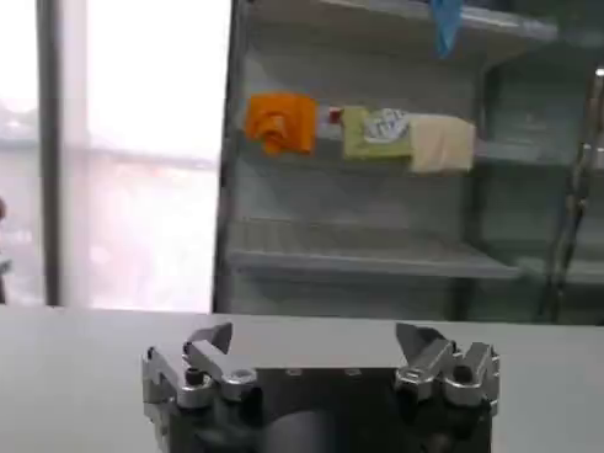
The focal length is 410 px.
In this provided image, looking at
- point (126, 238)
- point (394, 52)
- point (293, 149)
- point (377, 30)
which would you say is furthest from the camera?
point (126, 238)

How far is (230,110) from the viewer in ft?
3.097

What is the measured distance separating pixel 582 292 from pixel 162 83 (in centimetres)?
192.2

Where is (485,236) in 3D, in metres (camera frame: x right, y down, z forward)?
(0.657, 0.038, 1.470)

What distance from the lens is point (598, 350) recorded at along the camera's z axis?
1.999 feet

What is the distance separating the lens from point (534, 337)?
0.627 metres

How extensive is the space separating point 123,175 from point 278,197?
0.652 m

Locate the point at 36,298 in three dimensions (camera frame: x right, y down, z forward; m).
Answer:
(-1.136, 0.308, 1.688)

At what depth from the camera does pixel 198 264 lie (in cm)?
170.3

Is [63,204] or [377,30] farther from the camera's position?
[63,204]

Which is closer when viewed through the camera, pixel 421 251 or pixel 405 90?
pixel 421 251

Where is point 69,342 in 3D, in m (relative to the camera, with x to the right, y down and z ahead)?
(-0.271, 0.136, 0.461)

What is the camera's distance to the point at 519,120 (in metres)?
1.342

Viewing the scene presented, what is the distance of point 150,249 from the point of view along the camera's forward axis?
1.680 metres

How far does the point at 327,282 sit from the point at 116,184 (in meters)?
0.935

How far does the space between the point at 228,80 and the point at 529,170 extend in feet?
3.143

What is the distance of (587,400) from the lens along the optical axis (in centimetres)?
47.1

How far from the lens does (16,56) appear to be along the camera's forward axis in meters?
1.506

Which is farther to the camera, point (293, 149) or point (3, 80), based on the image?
point (3, 80)

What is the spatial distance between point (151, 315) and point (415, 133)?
0.862 m

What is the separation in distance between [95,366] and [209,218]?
4.151ft

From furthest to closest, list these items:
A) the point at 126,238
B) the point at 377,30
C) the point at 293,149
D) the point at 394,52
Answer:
1. the point at 126,238
2. the point at 394,52
3. the point at 377,30
4. the point at 293,149

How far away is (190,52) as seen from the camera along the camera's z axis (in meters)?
1.544
